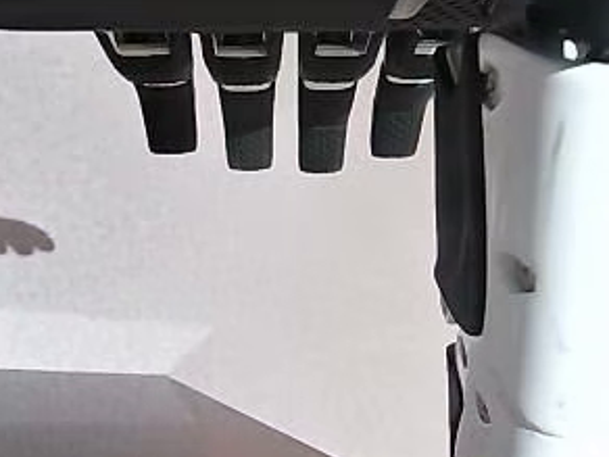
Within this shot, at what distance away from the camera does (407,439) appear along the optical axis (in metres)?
0.96

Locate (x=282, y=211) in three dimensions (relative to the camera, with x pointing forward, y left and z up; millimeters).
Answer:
(876, 30, 21)

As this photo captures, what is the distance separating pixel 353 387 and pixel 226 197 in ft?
1.02

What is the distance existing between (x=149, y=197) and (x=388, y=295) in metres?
0.39

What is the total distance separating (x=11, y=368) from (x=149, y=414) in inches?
7.13

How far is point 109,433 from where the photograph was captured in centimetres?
46.9

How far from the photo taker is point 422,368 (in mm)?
997

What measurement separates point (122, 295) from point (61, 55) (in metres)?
0.27

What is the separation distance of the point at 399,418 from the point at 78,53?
0.64 meters

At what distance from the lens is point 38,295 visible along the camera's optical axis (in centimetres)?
66.4

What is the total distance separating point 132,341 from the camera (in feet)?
2.37

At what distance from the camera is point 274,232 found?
0.86 m

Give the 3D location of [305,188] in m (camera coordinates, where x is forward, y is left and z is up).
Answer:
(0.905, 0.000, 0.053)

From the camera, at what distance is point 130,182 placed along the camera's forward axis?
0.74 metres

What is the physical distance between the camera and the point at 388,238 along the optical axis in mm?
989

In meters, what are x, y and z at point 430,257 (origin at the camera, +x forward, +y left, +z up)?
(1.038, -0.193, -0.046)

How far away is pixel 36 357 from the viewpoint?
657 millimetres

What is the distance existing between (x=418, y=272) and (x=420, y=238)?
52mm
